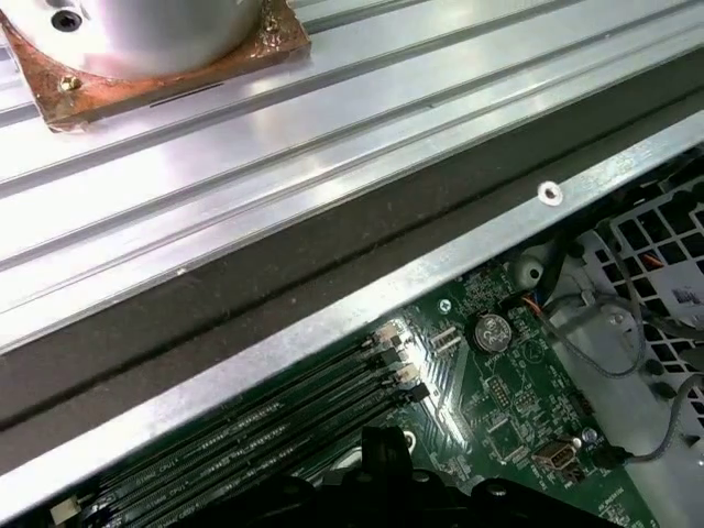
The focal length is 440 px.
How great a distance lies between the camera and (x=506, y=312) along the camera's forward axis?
0.236m

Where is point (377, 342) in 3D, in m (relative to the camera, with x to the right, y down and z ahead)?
(0.013, 0.034, 0.205)

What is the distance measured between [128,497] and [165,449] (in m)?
0.022

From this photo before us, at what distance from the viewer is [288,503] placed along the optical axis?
94 millimetres

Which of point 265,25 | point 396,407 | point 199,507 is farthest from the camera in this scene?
point 265,25

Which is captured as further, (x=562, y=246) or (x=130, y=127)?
(x=562, y=246)

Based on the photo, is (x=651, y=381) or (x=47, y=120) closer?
(x=47, y=120)

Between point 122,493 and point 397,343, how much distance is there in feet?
0.446

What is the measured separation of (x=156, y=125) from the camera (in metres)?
0.244

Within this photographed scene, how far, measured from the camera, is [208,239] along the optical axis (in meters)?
0.232

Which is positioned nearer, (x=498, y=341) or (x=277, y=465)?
(x=277, y=465)

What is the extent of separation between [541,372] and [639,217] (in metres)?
0.096

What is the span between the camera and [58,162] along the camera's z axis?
0.227 m

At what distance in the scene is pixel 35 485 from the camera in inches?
2.09

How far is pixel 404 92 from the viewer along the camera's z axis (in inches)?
10.82

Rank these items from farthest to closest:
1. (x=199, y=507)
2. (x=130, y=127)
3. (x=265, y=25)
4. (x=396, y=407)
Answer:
(x=265, y=25) > (x=130, y=127) > (x=396, y=407) > (x=199, y=507)

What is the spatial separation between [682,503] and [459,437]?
143mm

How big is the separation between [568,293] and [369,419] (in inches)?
5.86

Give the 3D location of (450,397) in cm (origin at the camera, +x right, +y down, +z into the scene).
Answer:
(5.0, 6.4, 21.7)

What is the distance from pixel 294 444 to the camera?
0.642ft

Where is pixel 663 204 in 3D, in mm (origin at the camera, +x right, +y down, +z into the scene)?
(154, -32, 211)

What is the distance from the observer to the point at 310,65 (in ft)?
0.893

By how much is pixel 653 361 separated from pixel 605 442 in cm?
6.6
